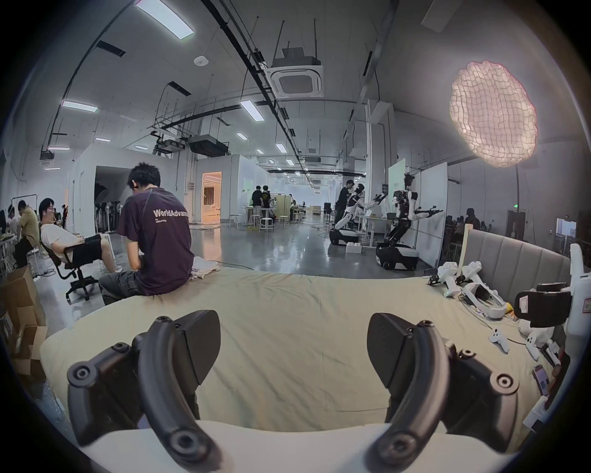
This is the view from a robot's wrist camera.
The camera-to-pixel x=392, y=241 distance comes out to 2.52 meters.
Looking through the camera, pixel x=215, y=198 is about 7.04 meters away.
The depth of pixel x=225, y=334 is 0.47 meters.
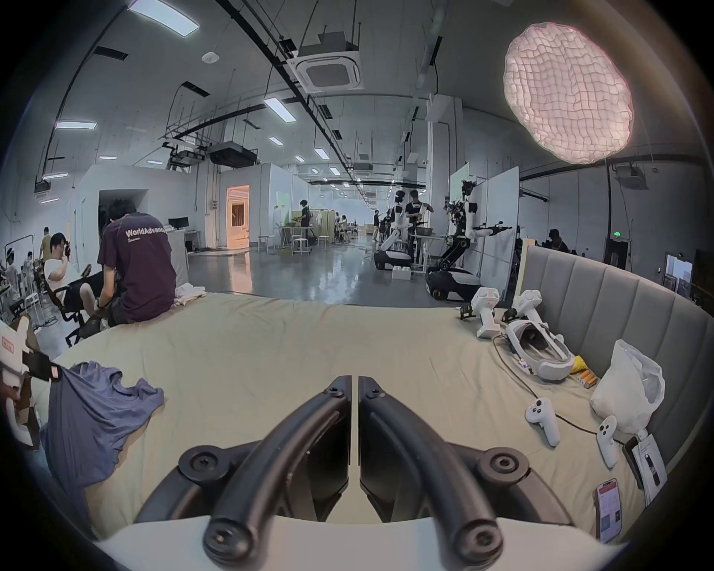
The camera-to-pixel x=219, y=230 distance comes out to 6.32 meters.
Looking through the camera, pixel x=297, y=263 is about 4.48 meters away.
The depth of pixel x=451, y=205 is 2.45 meters.
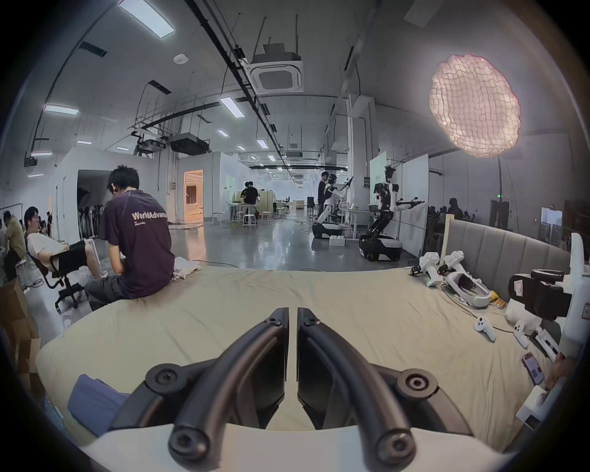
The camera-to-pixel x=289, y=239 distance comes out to 4.12 meters.
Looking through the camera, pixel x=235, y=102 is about 3.27 meters away.
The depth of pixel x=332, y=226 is 3.99 meters.
